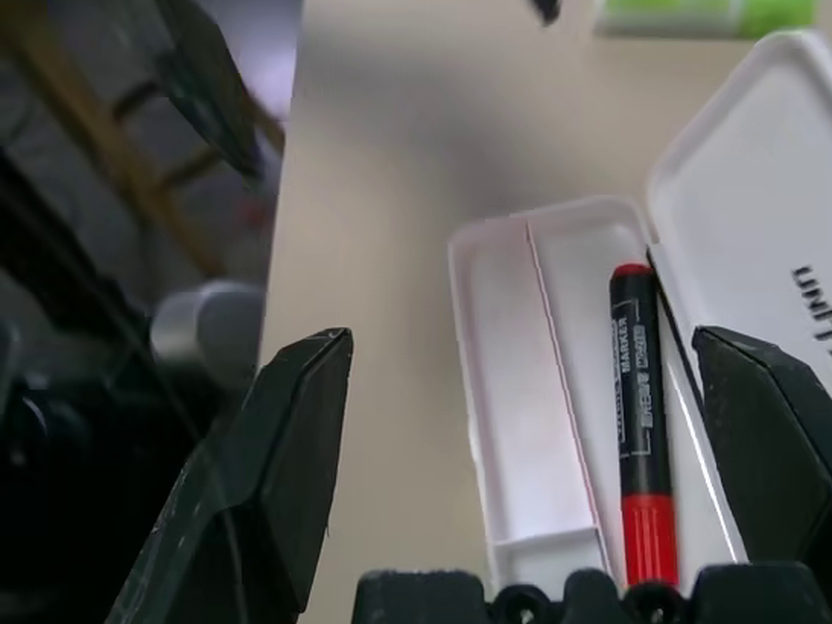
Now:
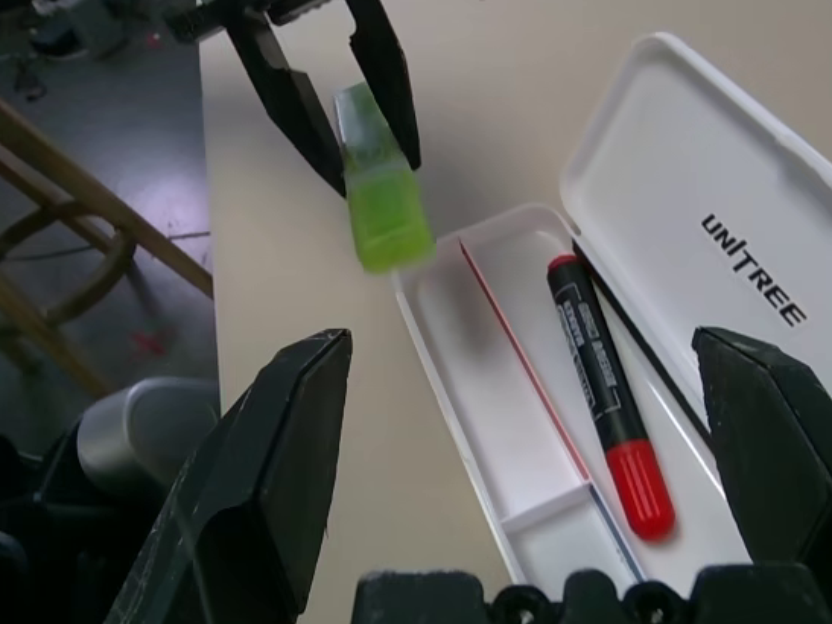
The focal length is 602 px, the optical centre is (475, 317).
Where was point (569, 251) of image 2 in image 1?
[641, 259]
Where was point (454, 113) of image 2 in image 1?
[555, 65]
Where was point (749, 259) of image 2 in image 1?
out of view
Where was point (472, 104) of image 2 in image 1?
[577, 57]
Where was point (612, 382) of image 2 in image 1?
[647, 423]
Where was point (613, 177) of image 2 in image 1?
[708, 187]
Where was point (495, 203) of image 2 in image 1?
[575, 182]
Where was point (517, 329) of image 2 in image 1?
[564, 335]
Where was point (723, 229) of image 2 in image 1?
[816, 287]
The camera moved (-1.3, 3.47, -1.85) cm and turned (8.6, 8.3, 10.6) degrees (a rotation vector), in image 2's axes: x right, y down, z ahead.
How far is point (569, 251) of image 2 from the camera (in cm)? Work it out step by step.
Match in image 1: (641, 259)
Lens distortion: small
Without the rotation = (641, 259) rotated by (-8.6, -8.3, -10.6) degrees = (545, 329)
Disparity in y = 329 − 251 = 78 px
Pixels from centre = 329 − 317 = 12 px
Depth = (focal length × move down − pixels from centre × move ahead) ÷ disparity = (602 × 3.47 − 12 × (-1.85)) ÷ 78 = (2088.94 − (-22.2)) ÷ 78 = 2111.14 ÷ 78 = 27.1 cm
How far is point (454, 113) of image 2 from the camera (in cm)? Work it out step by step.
Match in image 1: (555, 65)
Lens distortion: small
Without the rotation = (555, 65) rotated by (-8.6, -8.3, -10.6) degrees = (429, 164)
Disparity in y = 164 − 113 = 51 px
Pixels from centre = 164 − 317 = -153 px
Depth = (focal length × move down − pixels from centre × move ahead) ÷ disparity = (602 × 3.47 − (-153) × (-1.85)) ÷ 51 = (2088.94 − 283.05) ÷ 51 = 1805.89 ÷ 51 = 35.4 cm
